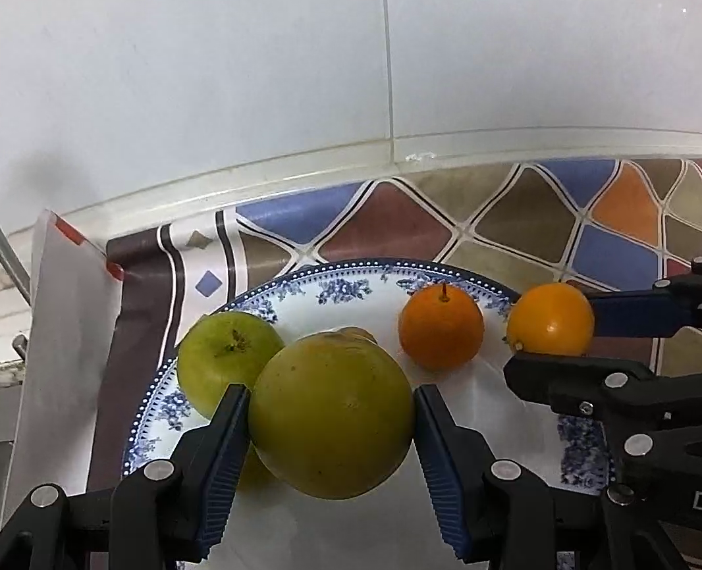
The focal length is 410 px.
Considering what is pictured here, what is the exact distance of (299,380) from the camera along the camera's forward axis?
97 millimetres

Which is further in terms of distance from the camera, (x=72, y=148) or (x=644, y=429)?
(x=72, y=148)

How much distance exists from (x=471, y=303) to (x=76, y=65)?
25.7 cm

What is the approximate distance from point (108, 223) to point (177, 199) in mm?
53

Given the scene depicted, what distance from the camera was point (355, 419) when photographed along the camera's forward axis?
0.093 metres

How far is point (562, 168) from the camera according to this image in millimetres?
268

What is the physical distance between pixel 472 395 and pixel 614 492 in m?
0.116

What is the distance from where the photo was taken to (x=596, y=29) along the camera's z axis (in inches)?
8.82

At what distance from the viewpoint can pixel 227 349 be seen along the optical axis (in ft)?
0.503

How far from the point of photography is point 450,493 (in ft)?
0.250

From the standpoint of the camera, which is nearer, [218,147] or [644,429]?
[644,429]

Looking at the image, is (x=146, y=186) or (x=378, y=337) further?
(x=146, y=186)

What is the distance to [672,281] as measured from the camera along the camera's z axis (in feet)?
0.389

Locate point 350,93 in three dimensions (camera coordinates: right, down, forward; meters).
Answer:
(0.000, -0.119, 0.232)

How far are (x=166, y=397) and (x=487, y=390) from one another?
0.500 ft

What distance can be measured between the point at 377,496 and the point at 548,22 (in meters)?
0.309

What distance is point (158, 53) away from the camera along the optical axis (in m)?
0.184

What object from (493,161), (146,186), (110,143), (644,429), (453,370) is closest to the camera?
(644,429)

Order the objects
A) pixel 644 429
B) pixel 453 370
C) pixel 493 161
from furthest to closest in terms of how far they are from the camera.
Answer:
pixel 493 161 → pixel 453 370 → pixel 644 429

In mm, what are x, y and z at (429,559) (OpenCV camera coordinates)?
(30, 102, 124)

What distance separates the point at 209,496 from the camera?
0.069 meters

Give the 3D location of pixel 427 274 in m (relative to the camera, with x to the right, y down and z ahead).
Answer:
(0.043, -0.006, 0.226)

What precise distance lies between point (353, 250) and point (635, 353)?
0.186 metres
